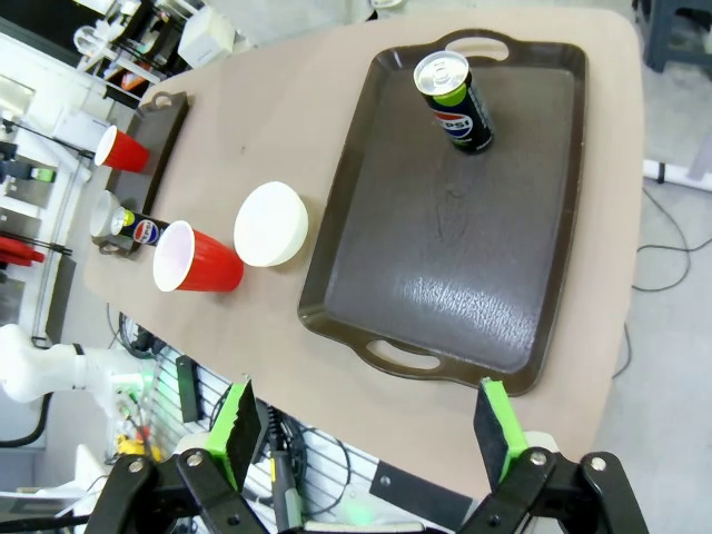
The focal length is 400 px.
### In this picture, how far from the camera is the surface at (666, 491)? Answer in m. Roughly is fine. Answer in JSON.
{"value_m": 0.82}

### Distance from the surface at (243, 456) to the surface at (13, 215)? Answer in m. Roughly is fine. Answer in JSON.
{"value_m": 4.53}

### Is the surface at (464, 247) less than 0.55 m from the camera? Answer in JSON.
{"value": true}

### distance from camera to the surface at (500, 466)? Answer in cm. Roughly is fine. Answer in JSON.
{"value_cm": 10}

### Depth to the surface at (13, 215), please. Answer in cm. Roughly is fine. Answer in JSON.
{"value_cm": 295}

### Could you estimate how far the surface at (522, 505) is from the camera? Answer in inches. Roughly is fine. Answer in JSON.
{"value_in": 3}

